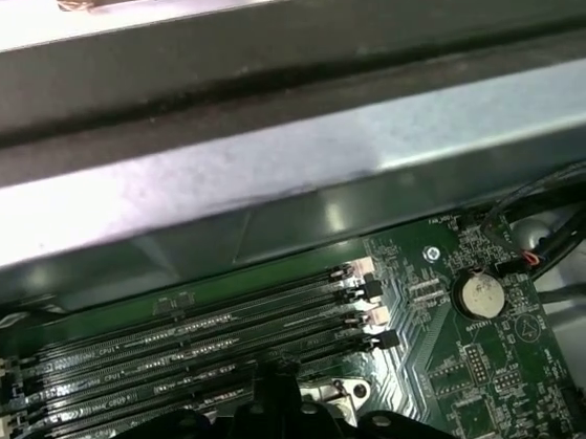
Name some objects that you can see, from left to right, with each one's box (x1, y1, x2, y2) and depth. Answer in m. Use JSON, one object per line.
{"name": "black cable", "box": [480, 161, 586, 257], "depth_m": 0.200}
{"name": "black cable", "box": [504, 180, 586, 223], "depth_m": 0.225}
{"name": "black cable", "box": [530, 221, 586, 281], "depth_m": 0.209}
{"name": "black cable", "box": [533, 207, 586, 259], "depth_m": 0.213}
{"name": "black cable", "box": [538, 283, 586, 304], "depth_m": 0.214}

